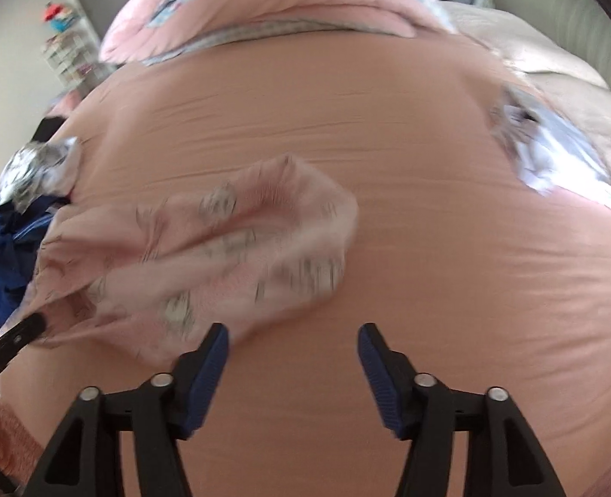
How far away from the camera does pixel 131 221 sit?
0.189 meters

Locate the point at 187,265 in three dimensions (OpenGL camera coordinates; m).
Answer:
(-0.084, -0.012, -0.176)

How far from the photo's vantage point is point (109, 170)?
0.292 meters

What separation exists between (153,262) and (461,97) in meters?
0.396

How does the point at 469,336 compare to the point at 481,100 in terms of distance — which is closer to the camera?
the point at 469,336

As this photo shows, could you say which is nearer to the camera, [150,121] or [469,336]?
[469,336]

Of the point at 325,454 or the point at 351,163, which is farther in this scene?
the point at 351,163

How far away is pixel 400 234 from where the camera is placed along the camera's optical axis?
0.601 feet

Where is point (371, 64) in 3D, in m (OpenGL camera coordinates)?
(0.102, 0.277, -0.322)

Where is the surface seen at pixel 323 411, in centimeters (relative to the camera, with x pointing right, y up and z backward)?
(1.1, -9.6, -13.5)

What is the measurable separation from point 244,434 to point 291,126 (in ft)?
0.907

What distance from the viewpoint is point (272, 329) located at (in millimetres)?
164

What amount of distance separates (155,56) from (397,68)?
27.85 inches

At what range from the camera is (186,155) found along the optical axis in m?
0.266

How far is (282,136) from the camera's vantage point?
254 millimetres

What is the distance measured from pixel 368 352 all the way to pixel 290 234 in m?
0.106

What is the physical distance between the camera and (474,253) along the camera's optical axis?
16.7cm

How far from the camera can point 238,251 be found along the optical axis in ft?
0.588

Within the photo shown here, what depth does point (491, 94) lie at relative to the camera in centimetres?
26.8

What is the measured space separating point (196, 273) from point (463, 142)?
0.274m

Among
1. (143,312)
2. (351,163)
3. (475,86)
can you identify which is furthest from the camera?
(475,86)

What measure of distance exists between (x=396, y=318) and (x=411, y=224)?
2.79 inches

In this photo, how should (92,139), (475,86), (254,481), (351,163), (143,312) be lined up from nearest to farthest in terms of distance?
(254,481), (143,312), (351,163), (475,86), (92,139)
